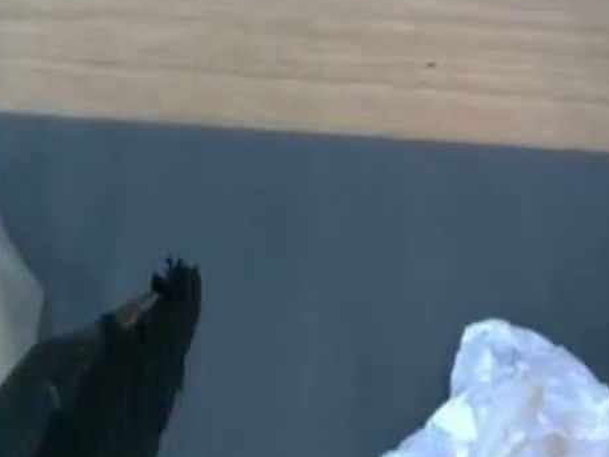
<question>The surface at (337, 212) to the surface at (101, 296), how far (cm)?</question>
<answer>7.7</answer>
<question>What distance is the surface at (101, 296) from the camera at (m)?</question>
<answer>0.214</answer>
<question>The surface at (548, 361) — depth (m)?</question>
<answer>0.174</answer>
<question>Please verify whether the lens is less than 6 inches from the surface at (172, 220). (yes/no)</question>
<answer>No</answer>
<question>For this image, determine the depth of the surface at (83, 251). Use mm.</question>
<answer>221</answer>
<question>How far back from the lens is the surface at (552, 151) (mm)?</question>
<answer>235</answer>
